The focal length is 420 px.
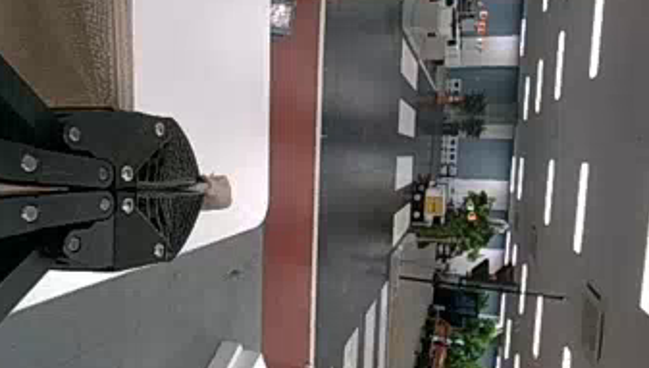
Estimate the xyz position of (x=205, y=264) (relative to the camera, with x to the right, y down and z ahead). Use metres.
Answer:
(-0.533, 0.363, 1.891)

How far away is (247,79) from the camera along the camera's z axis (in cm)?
59.1

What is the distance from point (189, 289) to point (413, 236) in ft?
24.103

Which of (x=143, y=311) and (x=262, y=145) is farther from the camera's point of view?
(x=143, y=311)

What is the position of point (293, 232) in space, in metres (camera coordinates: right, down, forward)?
(-0.215, 0.341, 2.975)

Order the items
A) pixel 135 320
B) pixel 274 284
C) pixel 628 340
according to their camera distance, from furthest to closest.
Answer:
pixel 628 340, pixel 274 284, pixel 135 320

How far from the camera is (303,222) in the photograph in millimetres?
3149

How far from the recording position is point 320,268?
3573 mm

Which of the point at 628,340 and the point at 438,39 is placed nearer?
the point at 628,340

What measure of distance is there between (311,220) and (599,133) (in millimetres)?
4237

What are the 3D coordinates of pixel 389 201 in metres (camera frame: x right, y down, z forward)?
(1.011, 0.267, 6.405)

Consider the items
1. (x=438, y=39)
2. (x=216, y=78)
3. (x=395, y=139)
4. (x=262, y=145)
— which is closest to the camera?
(x=216, y=78)

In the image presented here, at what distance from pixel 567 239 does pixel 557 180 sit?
1420 mm

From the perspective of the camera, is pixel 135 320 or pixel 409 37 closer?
pixel 135 320

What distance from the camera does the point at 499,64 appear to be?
1249.0 centimetres

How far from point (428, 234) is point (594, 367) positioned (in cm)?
420.4

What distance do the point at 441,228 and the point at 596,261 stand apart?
3.908 m

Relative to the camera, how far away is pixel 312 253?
3367 millimetres

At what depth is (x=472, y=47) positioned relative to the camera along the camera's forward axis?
12585 mm

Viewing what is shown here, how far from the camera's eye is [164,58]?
44.1cm

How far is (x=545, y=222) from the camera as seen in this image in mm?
8198

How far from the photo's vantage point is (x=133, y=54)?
40.4 centimetres

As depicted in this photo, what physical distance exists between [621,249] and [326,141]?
11.073 ft
